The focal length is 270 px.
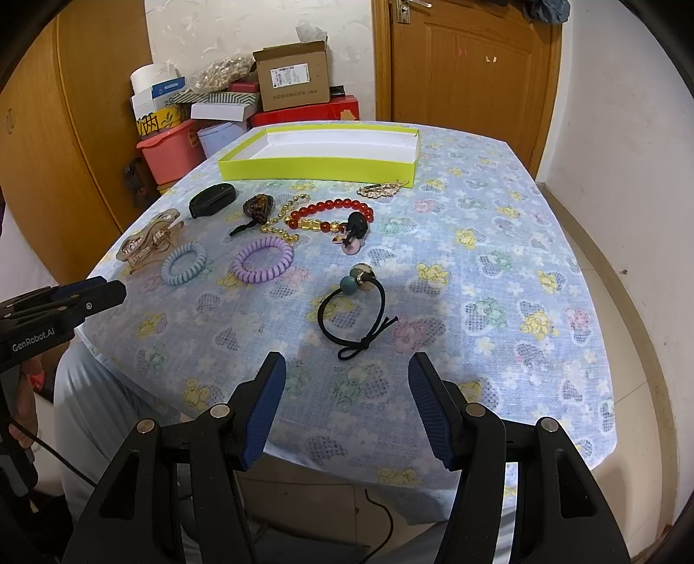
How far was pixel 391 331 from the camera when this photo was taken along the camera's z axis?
17.6 cm

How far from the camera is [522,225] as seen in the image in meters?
0.244

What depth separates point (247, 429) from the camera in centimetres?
6.7

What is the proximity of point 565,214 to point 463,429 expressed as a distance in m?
1.512

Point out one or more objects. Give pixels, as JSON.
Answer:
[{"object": "black hair tie", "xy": [352, 310]}]

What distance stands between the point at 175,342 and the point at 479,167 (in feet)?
1.438

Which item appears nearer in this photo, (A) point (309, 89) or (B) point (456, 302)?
(B) point (456, 302)

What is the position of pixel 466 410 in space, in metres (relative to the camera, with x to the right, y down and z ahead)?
(0.039, 0.038, 0.074)

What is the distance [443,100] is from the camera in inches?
33.61

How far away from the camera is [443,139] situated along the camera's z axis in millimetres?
415

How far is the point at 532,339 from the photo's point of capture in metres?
0.160

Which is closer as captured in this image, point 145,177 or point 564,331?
point 564,331

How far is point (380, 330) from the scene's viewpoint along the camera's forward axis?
173mm

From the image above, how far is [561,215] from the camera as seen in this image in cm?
102.5

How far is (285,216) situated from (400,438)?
232mm

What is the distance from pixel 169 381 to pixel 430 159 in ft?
1.364

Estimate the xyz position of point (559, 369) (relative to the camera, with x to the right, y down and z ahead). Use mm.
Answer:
(155, 56, 141)

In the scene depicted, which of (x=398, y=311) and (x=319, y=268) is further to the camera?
(x=319, y=268)
